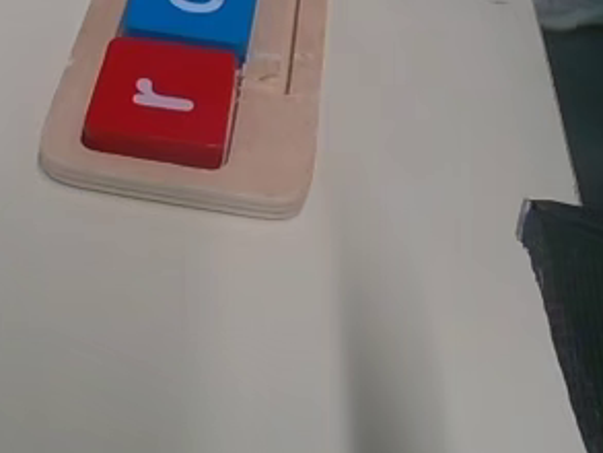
Is it more than 7 centimetres from the camera to the spot at pixel (120, 394)?
[a] Yes [b] No

a

Guess how far the spot at pixel (451, 149) is from the lens.
[a] 6.3 centimetres [b] 11.3 centimetres [c] 20.1 centimetres

c

Give me the direct distance from the spot at pixel (120, 394) to the spot at pixel (451, 149).
[a] 4.7 centimetres [b] 43.0 centimetres [c] 9.9 centimetres [d] 20.6 centimetres

c

